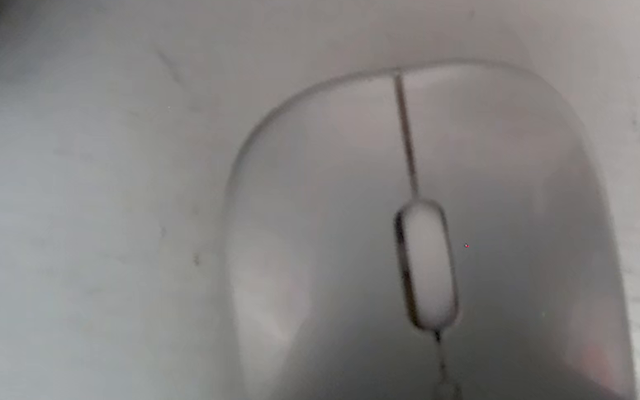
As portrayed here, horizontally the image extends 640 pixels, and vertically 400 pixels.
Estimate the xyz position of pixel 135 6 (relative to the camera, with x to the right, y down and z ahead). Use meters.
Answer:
(-0.027, -0.028, 0.091)

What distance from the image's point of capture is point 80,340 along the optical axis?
111 mm

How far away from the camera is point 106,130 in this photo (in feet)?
0.322

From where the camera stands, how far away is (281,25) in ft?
0.291

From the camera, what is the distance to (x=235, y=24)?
0.090 m

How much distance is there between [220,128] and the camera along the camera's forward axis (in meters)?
0.096

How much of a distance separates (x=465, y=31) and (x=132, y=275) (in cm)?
6.7

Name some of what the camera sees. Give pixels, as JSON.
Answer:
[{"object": "silver mouse", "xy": [328, 248]}]

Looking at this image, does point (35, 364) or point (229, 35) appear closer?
point (229, 35)

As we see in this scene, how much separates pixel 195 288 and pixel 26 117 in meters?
0.036

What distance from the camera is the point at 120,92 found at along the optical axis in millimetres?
96

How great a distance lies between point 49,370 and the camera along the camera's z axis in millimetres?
113

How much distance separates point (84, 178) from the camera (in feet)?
0.332

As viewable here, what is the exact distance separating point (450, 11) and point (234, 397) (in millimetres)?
74

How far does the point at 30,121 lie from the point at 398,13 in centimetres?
5.9

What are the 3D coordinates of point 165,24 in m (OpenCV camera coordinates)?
(-0.022, -0.026, 0.091)
